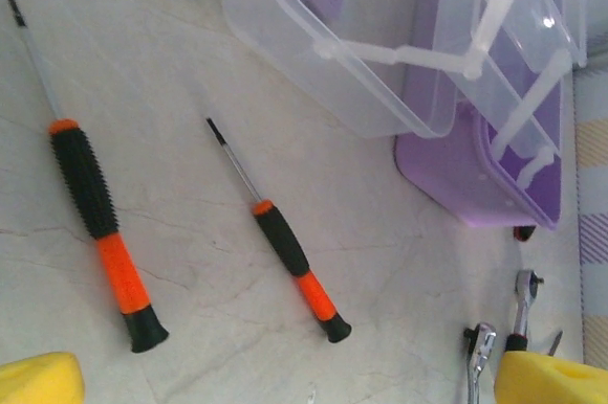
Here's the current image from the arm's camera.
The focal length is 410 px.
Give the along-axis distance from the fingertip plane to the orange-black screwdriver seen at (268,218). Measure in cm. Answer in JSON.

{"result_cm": 12.6}

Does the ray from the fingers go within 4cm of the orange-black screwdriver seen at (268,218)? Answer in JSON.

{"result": true}

